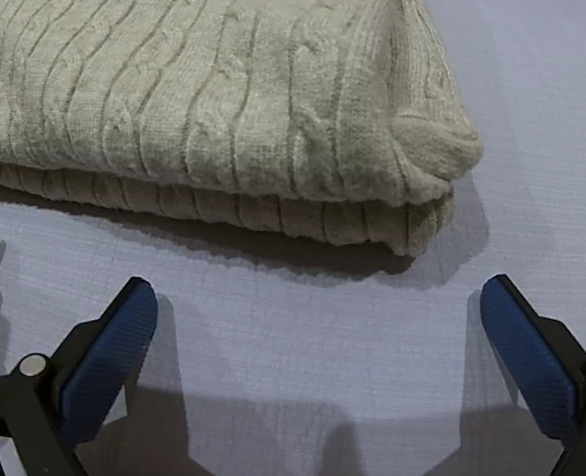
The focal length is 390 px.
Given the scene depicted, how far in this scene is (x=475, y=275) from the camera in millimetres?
114

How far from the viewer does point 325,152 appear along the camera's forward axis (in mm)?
82

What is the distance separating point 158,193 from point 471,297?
4.00 inches

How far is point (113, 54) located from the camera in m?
0.098

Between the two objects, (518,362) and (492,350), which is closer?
(518,362)

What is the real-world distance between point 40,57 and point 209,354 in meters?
0.108

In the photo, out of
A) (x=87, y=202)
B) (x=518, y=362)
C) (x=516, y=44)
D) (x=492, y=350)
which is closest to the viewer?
(x=518, y=362)

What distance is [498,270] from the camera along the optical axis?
0.114 metres

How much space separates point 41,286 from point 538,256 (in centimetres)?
17.4

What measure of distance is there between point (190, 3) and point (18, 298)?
0.396 feet

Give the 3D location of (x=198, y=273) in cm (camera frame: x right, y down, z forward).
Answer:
(-3.0, 1.1, 11.9)

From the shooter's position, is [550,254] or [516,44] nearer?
[550,254]

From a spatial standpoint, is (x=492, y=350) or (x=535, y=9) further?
(x=535, y=9)

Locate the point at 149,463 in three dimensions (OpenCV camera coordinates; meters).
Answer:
(-0.042, 0.067, 0.094)

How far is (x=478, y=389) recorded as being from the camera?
0.324 ft

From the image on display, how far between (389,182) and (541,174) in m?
0.088

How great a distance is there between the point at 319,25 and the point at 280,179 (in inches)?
1.52

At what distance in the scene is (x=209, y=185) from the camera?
9.6 centimetres

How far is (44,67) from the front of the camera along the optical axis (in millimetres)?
96

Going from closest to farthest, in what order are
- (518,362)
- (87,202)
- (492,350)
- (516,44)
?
(518,362) < (492,350) < (87,202) < (516,44)

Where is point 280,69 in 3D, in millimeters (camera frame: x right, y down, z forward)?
(-3, -39, 84)

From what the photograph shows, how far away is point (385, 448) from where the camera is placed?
0.094 m

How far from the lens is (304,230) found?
109mm
